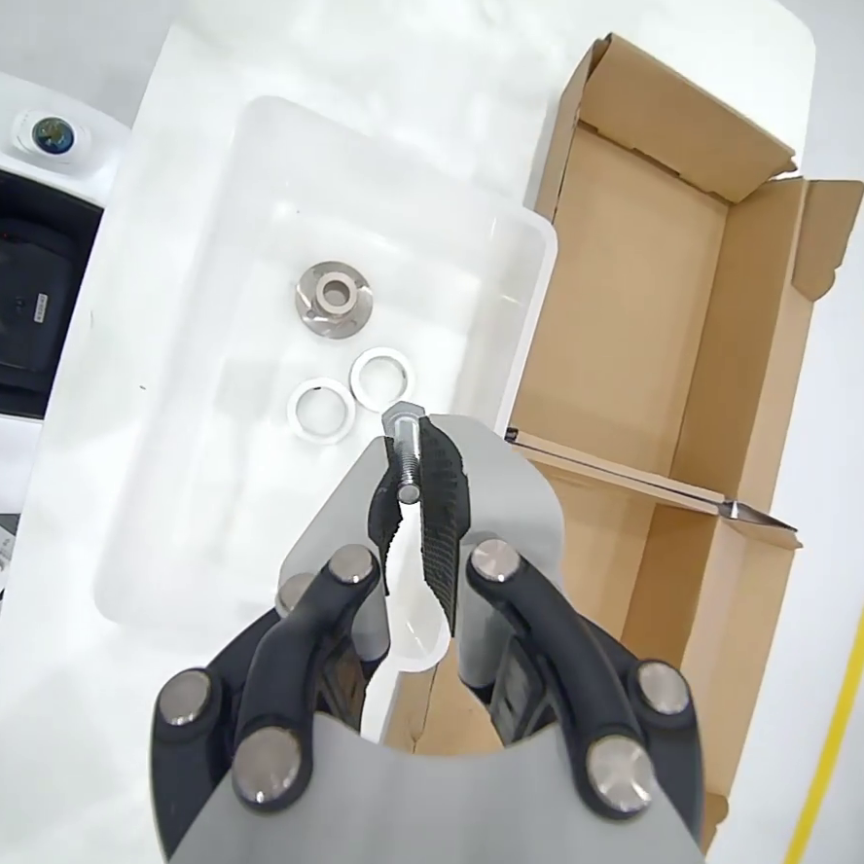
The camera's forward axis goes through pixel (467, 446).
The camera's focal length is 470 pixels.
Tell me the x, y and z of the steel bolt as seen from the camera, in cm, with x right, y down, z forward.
[-1.2, 0.2, 12.5]
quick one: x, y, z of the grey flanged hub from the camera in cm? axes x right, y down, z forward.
[-8.4, -10.9, 34.2]
